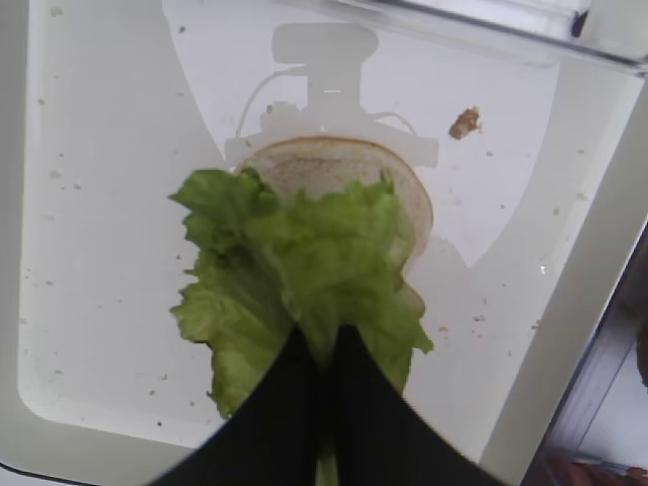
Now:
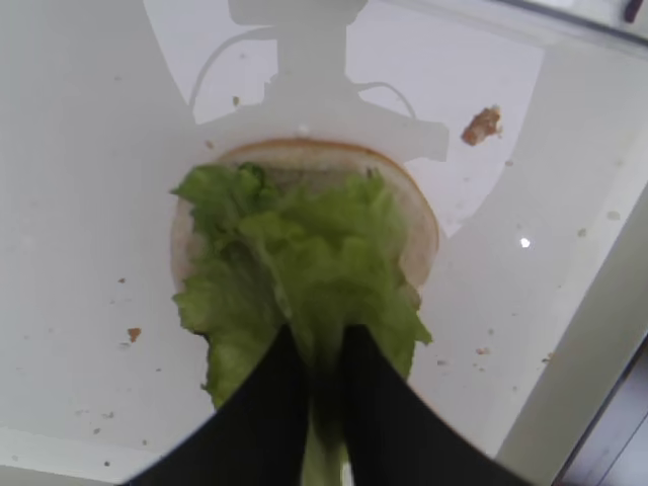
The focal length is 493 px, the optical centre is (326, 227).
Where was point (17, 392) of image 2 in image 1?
[90, 354]
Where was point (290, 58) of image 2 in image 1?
[311, 74]
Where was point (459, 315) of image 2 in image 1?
[456, 285]
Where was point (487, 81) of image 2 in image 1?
[467, 87]
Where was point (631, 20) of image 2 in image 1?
[578, 35]
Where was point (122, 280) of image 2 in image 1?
[178, 256]
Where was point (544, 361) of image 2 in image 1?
[533, 328]
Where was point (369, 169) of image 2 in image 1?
[373, 158]
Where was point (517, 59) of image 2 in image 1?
[490, 69]
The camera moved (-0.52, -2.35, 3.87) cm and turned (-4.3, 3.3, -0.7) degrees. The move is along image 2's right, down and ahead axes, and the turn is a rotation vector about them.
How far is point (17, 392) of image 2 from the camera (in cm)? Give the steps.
Same point in image 1: (90, 354)
Lens distortion: small
With the camera's turn undone = (90, 354) rotated by (4.3, -3.3, 0.7) degrees = (57, 315)
Parallax in y = 315 - 392 = -77 px
Pixels from centre = 315 - 227 = 88 px
Depth = (focal length * move down - pixels from centre * move ahead) / parallax = (493 * (-2.35) - 88 * 3.87) / (-77) = (-1158.55 - 340.56) / (-77) = -1499.11 / (-77) = 19.5 cm
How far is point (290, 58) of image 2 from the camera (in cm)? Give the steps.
Same point in image 1: (311, 74)
Lens distortion: small
With the camera's turn undone = (311, 74) rotated by (4.3, -3.3, 0.7) degrees = (284, 31)
Parallax in y = 31 - 58 = -27 px
Pixels from centre = 31 - 227 = -196 px
Depth = (focal length * move down - pixels from centre * move ahead) / parallax = (493 * (-2.35) - (-196) * 3.87) / (-27) = (-1158.55 - (-758.52)) / (-27) = -400.03 / (-27) = 14.8 cm
